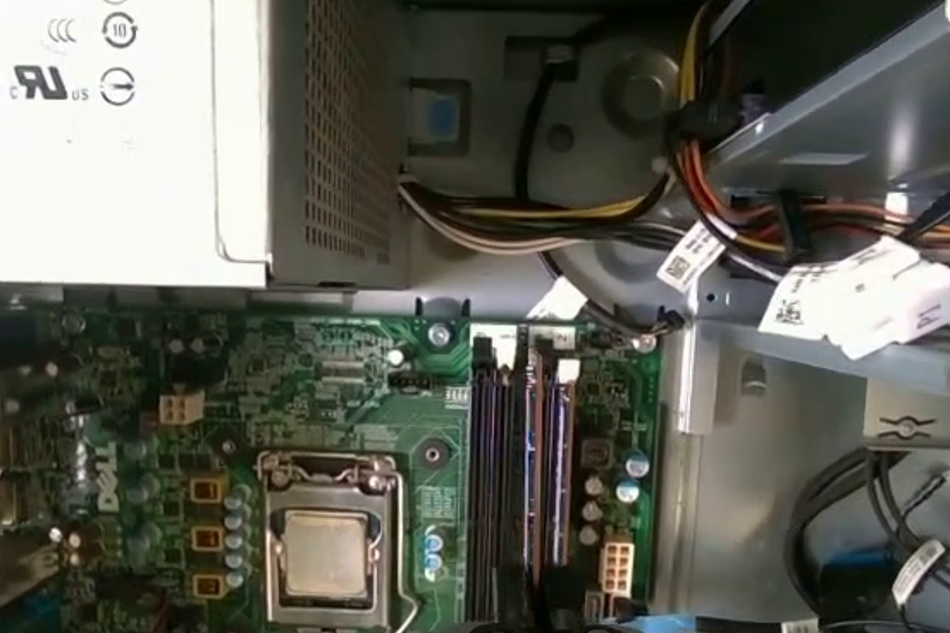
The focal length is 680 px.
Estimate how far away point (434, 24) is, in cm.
23.7
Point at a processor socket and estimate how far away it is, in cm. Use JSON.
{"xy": [333, 503], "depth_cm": 24.6}
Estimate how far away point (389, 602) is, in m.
0.252
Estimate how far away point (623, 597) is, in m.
0.244
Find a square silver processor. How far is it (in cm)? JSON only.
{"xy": [326, 563], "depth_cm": 24.8}
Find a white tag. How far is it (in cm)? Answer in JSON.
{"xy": [918, 565], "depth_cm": 22.2}
